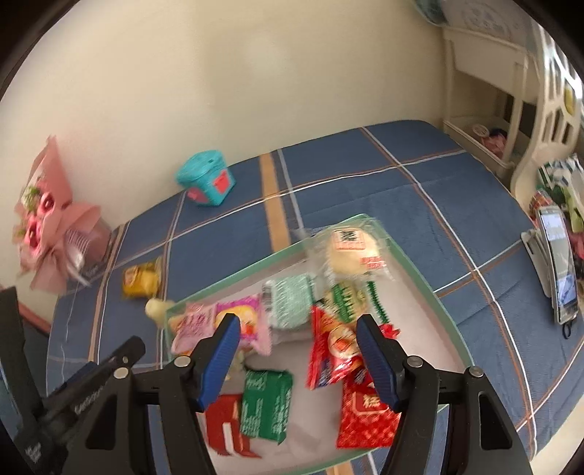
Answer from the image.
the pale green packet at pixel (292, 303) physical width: 1.9 inches
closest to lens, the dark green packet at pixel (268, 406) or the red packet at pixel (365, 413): The red packet
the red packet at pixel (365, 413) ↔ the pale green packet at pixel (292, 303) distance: 4.7 inches
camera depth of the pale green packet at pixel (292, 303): 8.0 inches
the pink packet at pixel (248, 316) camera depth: 7.5 inches
